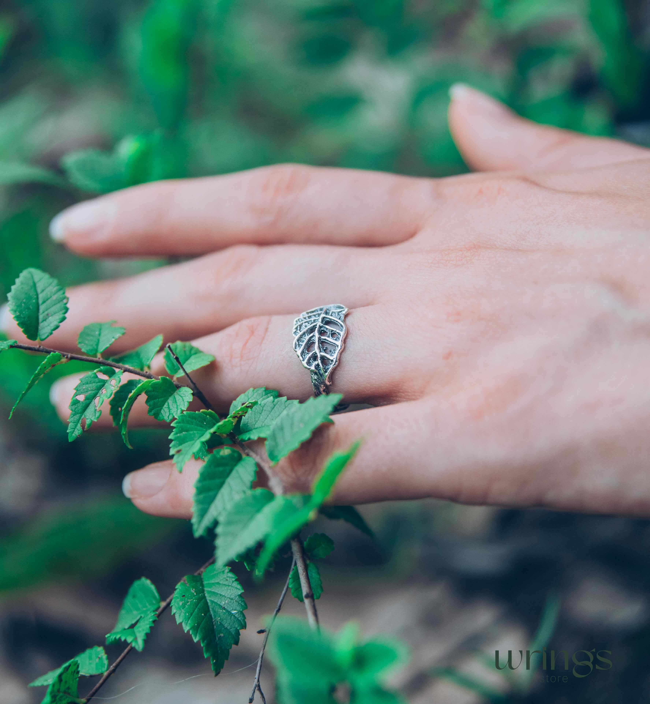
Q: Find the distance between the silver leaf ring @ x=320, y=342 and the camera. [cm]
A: Roughly 14.9 cm.
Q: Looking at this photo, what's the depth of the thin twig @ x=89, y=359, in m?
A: Roughly 0.130 m.
